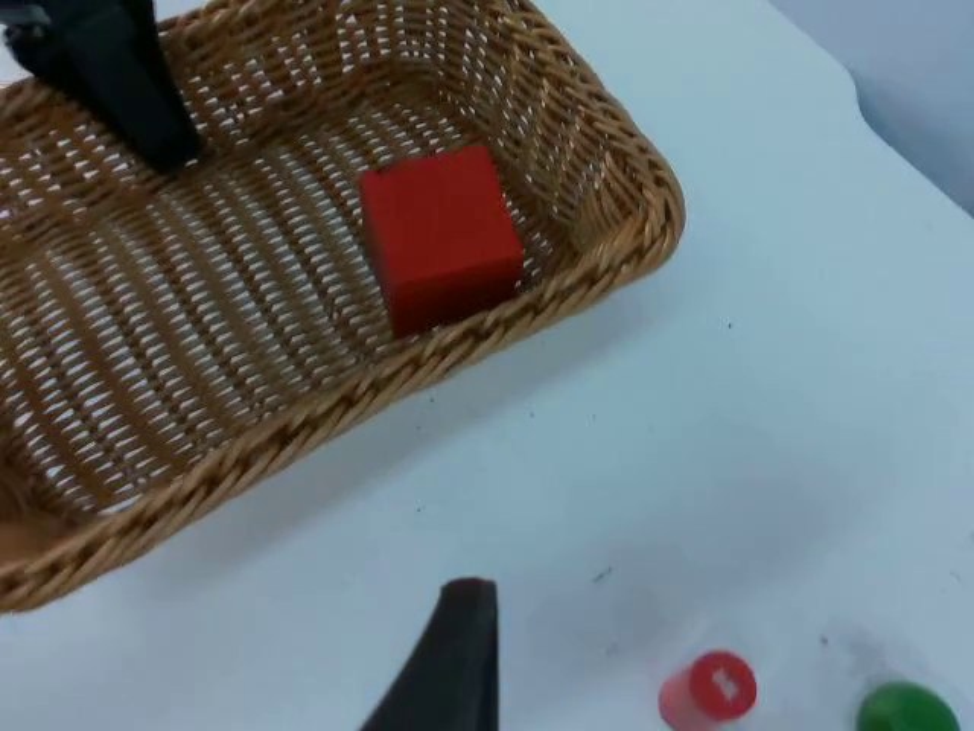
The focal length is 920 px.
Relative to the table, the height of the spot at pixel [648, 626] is 0 mm.
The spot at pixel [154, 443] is 44 mm above the table.
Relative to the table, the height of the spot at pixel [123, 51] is 189 mm.
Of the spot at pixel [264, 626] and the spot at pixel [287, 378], the spot at pixel [264, 626] is lower.
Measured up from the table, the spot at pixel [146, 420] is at 42 mm.
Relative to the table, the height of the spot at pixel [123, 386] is 41 mm.
